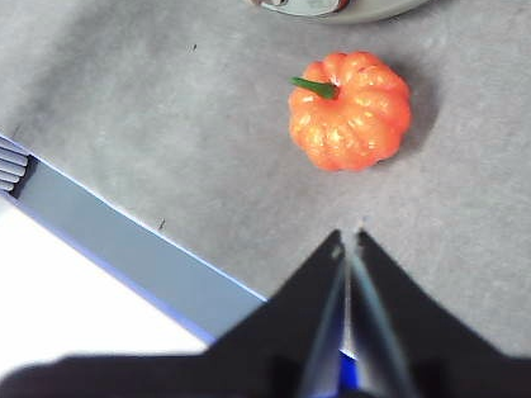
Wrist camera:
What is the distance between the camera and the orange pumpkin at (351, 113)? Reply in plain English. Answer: The camera is separated from the orange pumpkin at (351, 113) by 36.3 cm.
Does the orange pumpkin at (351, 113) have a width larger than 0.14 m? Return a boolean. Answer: False
